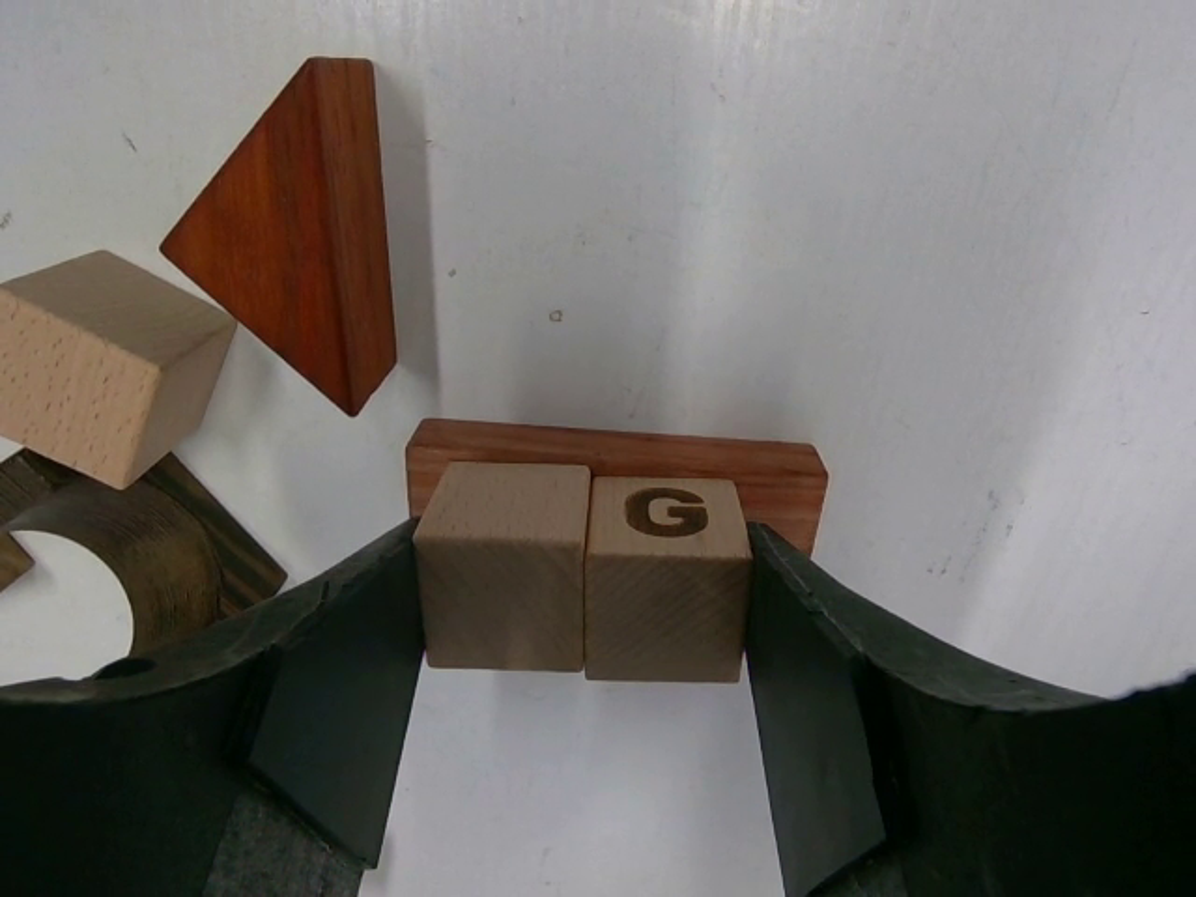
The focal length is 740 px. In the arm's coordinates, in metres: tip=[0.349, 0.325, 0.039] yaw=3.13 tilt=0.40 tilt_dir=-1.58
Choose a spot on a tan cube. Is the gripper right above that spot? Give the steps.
Tan cube: pixel (666, 552)
Spot straight below the gripper: (587, 535)
Error right in the image ≈ 0.015 m
Error up in the image ≈ 0.009 m (as if seen from straight overhead; perspective puts the point's pixel below the landing spot)
Image right, in the arm's axes = (cos(yaw), sin(yaw)) = (cos(3.13), sin(3.13)) = (-1.000, 0.012)
Image up, in the arm's axes = (-sin(yaw), cos(yaw)) = (-0.012, -1.000)
Move = error right * image right + error up * image up = 0.015 * (-1.000, 0.012) + 0.009 * (-0.012, -1.000) = (-0.015, -0.009) m
New position = tip + move = (0.349, 0.325) + (-0.015, -0.009) = (0.334, 0.316) m
Distance to move = sqrt((-0.015)^2 + (-0.009)^2) = 0.017 m
Lined up (within 0.02 m)? 0.017 < 0.02, so yes
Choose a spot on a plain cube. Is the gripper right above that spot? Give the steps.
Plain cube: pixel (109, 354)
Spot straight below the gripper: (587, 535)
Error right in the image ≈ -0.083 m
Error up in the image ≈ 0.041 m
Image right, in the arm's axes = (cos(yaw), sin(yaw)) = (cos(3.13), sin(3.13)) = (-1.000, 0.012)
Image up, in the arm's axes = (-sin(yaw), cos(yaw)) = (-0.012, -1.000)
Move = error right * image right + error up * image up = -0.083 * (-1.000, 0.012) + 0.041 * (-0.012, -1.000) = (0.083, -0.042) m
New position = tip + move = (0.349, 0.325) + (0.083, -0.042) = (0.432, 0.283) m
Distance to move = sqrt(0.083^2 + (-0.042)^2) = 0.093 m
Lined up (within 0.02 m)? 0.093 >= 0.02, so no
